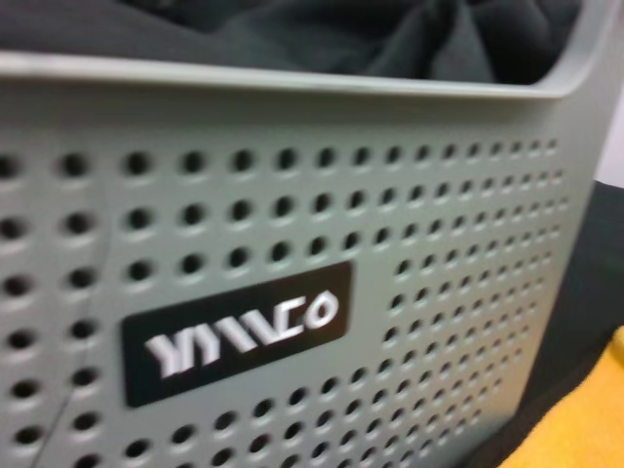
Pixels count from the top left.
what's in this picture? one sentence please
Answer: a close-up of a grey plastic basket-like container with rows of round holes and a dark logo plate on its side, with dark fabric visible at the top and something yellow-orange at the lower right.
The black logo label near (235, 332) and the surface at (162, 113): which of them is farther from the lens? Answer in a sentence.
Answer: Ranking the black logo label near (235, 332) and the surface at (162, 113) by depth, the farther comes out as the black logo label near (235, 332).
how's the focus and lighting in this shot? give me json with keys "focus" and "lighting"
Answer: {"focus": "soft and blurry", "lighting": "fairly even, no harsh shadows"}
